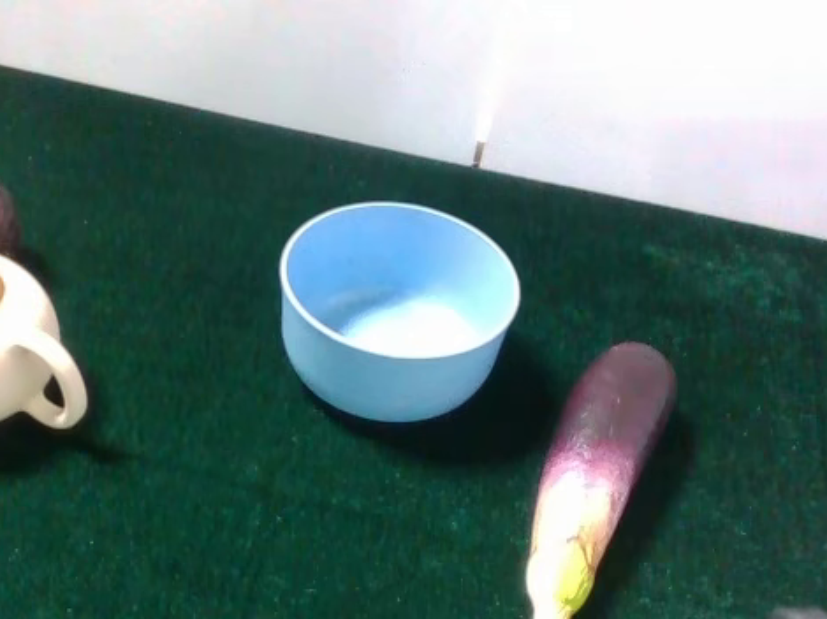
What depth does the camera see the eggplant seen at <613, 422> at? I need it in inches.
18.5 in
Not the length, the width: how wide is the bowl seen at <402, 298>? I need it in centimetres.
10.9 cm
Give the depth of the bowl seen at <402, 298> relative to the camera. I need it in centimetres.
56.7 cm
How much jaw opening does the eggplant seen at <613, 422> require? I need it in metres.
0.037 m
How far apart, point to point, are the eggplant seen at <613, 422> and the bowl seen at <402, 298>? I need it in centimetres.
14.5 cm
